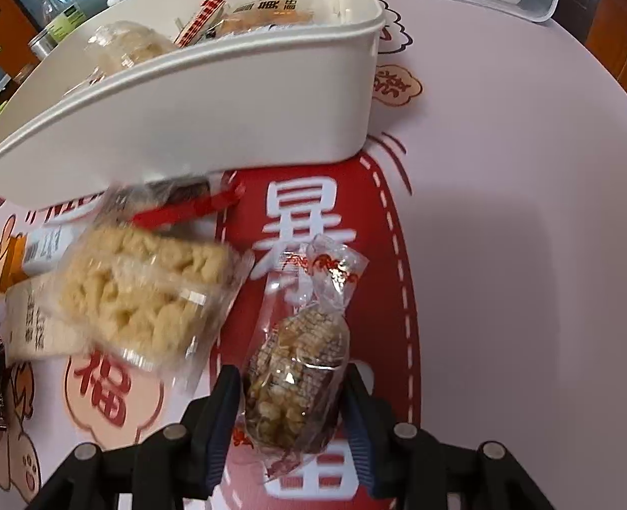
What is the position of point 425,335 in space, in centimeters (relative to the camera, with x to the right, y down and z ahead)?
(5.1, 3.5, 12.7)

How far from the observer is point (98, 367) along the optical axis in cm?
13.3

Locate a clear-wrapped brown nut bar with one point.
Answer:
(297, 384)

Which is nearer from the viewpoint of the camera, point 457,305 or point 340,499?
point 340,499

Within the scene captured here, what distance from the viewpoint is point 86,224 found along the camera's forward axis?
15.5 cm

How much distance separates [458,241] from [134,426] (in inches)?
7.52

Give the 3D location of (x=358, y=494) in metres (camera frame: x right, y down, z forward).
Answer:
(0.022, 0.100, 0.100)

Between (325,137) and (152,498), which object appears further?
(325,137)

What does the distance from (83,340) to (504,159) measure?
0.271 m

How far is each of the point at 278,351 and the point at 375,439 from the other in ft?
0.150

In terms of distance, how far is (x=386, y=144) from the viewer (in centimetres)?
17.2

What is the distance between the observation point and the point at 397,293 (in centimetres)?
13.6

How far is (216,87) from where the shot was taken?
0.358 feet

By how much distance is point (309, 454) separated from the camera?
9.5 cm

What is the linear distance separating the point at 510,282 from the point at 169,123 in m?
0.184

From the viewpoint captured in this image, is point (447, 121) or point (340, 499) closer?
point (340, 499)

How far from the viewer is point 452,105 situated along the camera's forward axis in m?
0.184

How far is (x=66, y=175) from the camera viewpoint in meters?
0.152

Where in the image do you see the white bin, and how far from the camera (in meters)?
(197, 98), 0.114 meters
